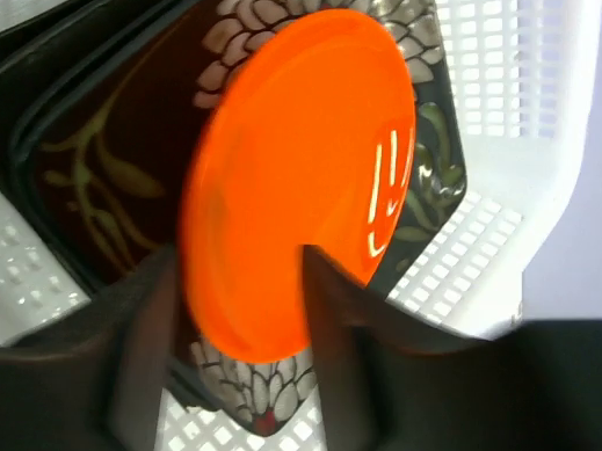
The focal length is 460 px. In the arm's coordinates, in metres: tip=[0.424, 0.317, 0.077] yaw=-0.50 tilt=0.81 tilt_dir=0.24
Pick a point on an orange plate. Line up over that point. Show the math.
Orange plate: at (302, 180)
Where the gripper would land: (213, 240)
Gap right in the picture ≈ 0.044 m
Gap up in the picture ≈ 0.013 m
Picture right, in the arm's axes = (cos(yaw), sin(yaw)) = (cos(-0.50), sin(-0.50)) = (0.878, -0.479)
Picture up, in the arm's axes = (-sin(yaw), cos(yaw)) = (0.479, 0.878)
Move = gap right × picture right + gap up × picture up = 0.044 × (0.878, -0.479) + 0.013 × (0.479, 0.878) = (0.045, -0.010) m
New position = tip + move = (0.424, 0.317) + (0.045, -0.010) = (0.469, 0.307) m
Distance to move = √(0.045² + (-0.010)²) = 0.046 m
Already lined up (within 0.02 m)? 0.046 ≥ 0.02, so no
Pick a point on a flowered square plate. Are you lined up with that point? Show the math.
Flowered square plate: at (240, 8)
Where the gripper would land: (213, 240)
Gap right in the picture ≈ 0.022 m
Gap up in the picture ≈ 0.076 m
Picture right, in the arm's axes = (cos(yaw), sin(yaw)) = (cos(-0.50), sin(-0.50)) = (0.878, -0.479)
Picture up, in the arm's axes = (-sin(yaw), cos(yaw)) = (0.479, 0.878)
Move = gap right × picture right + gap up × picture up = 0.022 × (0.878, -0.479) + 0.076 × (0.479, 0.878) = (0.056, 0.056) m
New position = tip + move = (0.424, 0.317) + (0.056, 0.056) = (0.480, 0.373) m
Distance to move = √(0.056² + 0.056²) = 0.079 m
Lined up (within 0.02 m)? 0.079 ≥ 0.02, so no
